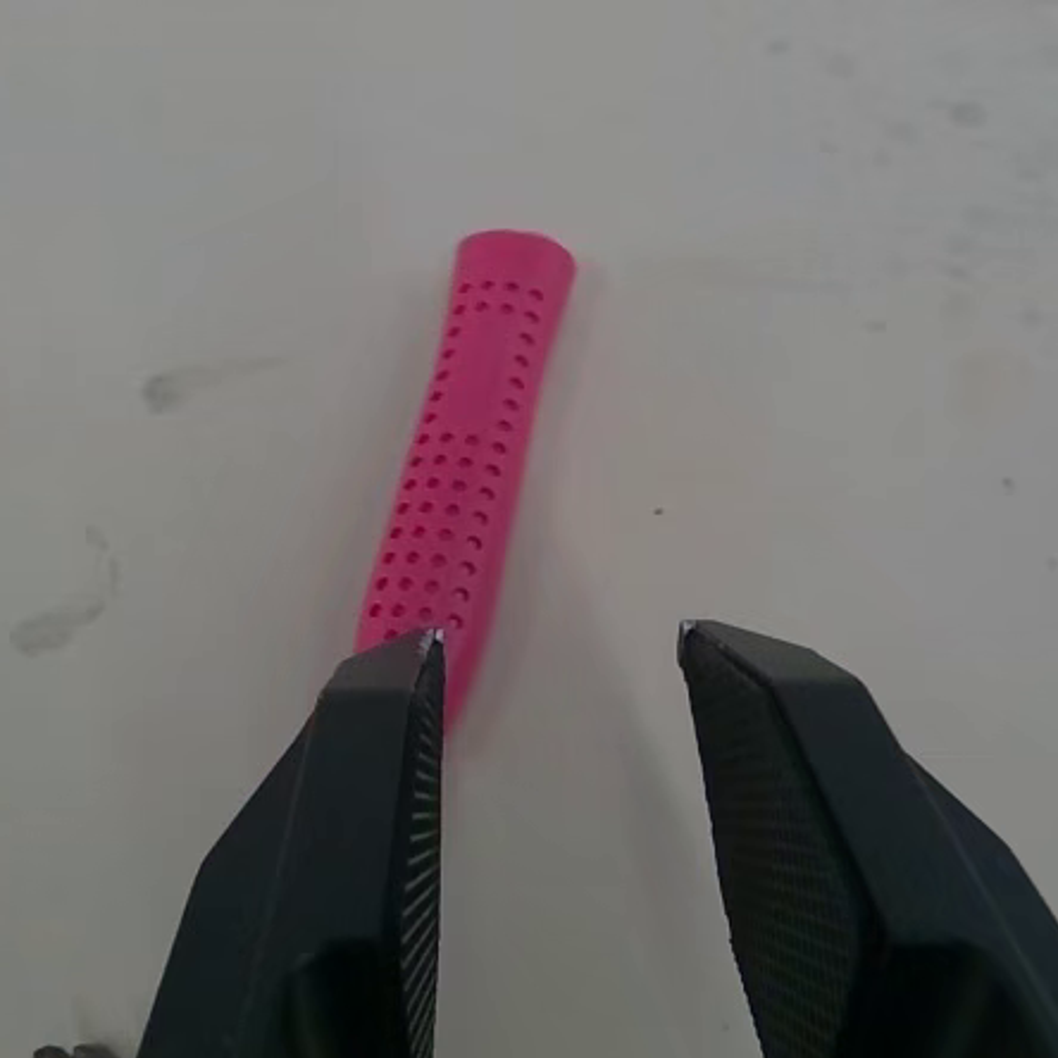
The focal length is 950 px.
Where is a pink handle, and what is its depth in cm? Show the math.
Pixel: (437, 570)
Edges: (408, 454), (519, 483)
Size in pixels = √((519 - 408)² + (483 - 454)²) = 115 px
Physical size ≈ 1.9 cm
Distance = focal length · physical size / size in pixels = 950 · 1.9 / 115 = 15.7 cm
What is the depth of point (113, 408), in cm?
17.7
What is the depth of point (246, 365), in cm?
17.6
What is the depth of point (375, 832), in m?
0.064
